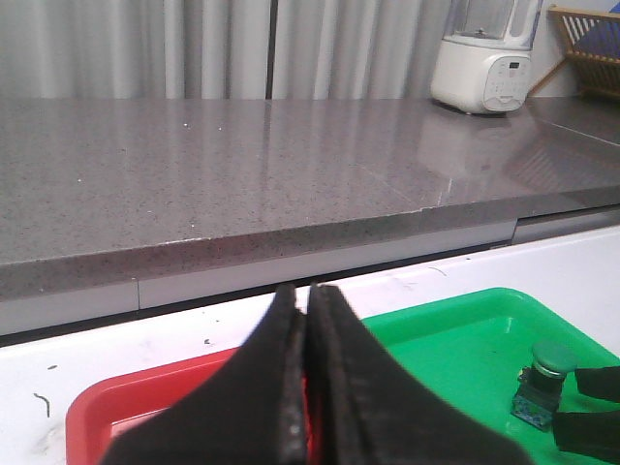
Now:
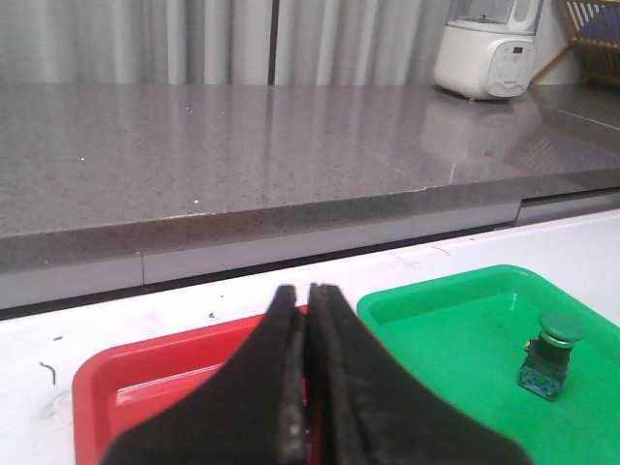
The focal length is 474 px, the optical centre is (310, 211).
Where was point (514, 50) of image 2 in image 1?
[510, 65]
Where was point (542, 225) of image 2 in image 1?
[539, 243]
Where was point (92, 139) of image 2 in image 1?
[89, 158]
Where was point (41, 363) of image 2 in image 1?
[35, 394]
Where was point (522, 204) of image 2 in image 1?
[518, 223]
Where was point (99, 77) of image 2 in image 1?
[97, 91]
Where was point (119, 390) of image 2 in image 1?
[113, 424]
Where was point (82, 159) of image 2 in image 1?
[79, 180]
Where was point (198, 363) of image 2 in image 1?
hidden
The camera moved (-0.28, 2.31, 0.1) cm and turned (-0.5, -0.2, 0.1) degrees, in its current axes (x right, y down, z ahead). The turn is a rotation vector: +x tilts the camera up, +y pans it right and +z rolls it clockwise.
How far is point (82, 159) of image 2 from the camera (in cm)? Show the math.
Match in image 1: (79, 180)
Lens distortion: small
Corrected for the turn = (79, 180) rotated by (0.5, 0.2, -0.1) degrees = (81, 176)
Shift in y = 176 − 159 = 17 px
Pixels from centre = 176 − 211 = -35 px
Depth = (focal length × move down − pixels from centre × move ahead) ÷ shift = (474 × 2.31 − (-35) × 0.1) ÷ 17 = (1094.94 − (-3.5)) ÷ 17 = 1098.44 ÷ 17 = 64.6 cm
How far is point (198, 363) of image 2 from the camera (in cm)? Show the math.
Match in image 1: hidden, so can't triangulate
Depth ≈ 44.2 cm
